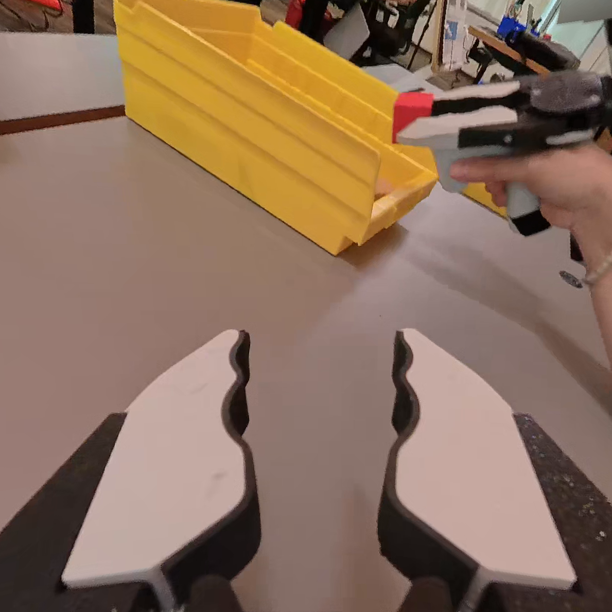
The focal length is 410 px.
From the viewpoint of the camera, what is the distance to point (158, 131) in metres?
0.450

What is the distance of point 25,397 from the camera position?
0.205m

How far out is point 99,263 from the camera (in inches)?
11.56

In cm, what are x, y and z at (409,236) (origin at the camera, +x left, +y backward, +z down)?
(-12.1, -49.2, -7.2)

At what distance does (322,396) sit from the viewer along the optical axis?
10.45 inches

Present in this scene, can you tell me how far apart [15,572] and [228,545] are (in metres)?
0.031

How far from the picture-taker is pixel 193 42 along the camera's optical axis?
379mm

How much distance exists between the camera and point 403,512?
0.212ft

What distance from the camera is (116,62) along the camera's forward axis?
568 mm

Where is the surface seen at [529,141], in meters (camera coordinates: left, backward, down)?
(-0.163, -0.315, -0.113)

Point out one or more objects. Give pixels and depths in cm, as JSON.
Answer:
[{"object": "bin", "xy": [256, 120], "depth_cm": 37.9}]

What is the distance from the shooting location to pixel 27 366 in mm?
219
